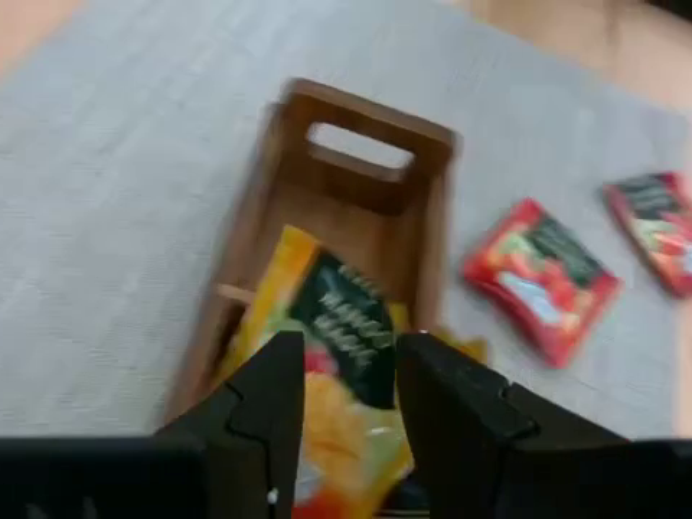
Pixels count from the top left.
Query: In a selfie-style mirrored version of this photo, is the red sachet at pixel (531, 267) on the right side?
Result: no
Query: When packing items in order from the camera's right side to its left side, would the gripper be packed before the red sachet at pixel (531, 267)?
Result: no
